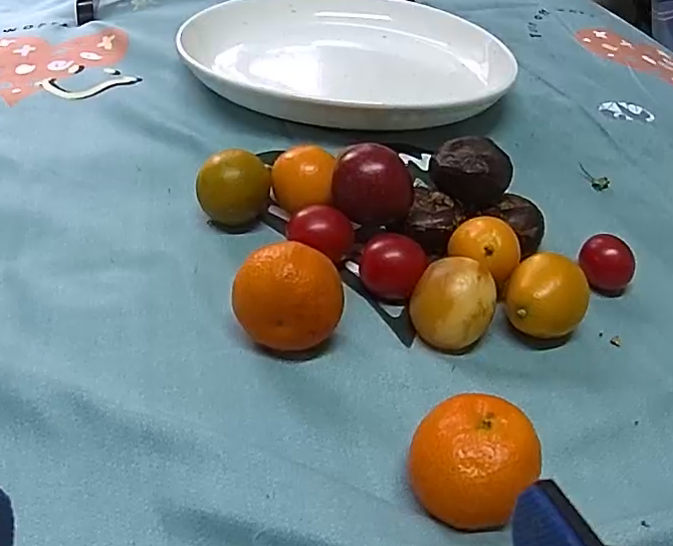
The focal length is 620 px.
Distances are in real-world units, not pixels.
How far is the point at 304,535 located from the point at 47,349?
13.5 cm

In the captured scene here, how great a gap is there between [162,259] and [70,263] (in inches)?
1.78

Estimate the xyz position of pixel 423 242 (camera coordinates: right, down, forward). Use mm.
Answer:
(43, -15, 302)

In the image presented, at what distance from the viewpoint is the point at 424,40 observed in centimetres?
51.9

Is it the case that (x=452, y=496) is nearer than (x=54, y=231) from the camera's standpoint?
Yes

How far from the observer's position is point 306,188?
30.3 cm

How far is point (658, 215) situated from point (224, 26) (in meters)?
0.36

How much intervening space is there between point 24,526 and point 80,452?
1.36 inches

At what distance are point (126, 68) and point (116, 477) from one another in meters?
0.35

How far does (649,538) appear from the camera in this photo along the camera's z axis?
0.18 m

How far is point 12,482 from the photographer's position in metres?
0.19

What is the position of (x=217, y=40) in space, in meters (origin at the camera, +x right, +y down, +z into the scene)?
(-0.092, -0.189, 0.467)

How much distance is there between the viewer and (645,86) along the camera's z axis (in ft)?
1.65

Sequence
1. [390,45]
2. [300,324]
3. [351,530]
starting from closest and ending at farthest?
[351,530] → [300,324] → [390,45]

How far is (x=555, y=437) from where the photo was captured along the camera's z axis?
0.23 m

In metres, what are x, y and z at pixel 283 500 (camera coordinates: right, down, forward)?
(-0.016, 0.072, 0.186)

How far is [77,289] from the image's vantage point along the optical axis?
265mm

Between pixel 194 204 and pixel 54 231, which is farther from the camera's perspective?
pixel 194 204

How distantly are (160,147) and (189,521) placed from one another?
245 millimetres

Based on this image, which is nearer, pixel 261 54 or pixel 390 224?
pixel 390 224

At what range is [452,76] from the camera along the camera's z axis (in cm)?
47.4

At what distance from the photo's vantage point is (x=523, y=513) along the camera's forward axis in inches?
4.19

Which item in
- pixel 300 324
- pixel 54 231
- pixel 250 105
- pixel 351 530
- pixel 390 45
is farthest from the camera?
pixel 390 45
